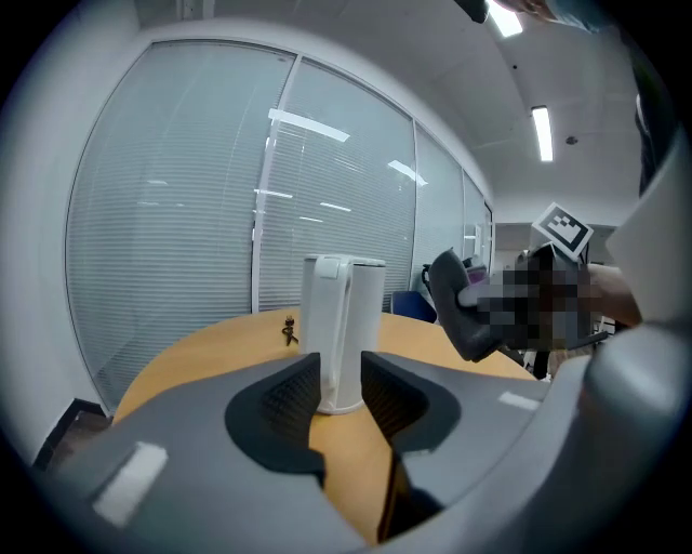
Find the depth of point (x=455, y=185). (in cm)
About 160.0 cm
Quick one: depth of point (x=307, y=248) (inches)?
About 31.5 in
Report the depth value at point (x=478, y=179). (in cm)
About 209.4 cm
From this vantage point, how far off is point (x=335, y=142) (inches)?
About 31.1 in
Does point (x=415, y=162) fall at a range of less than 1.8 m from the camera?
Yep
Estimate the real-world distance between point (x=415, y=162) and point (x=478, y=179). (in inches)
About 80.5 in
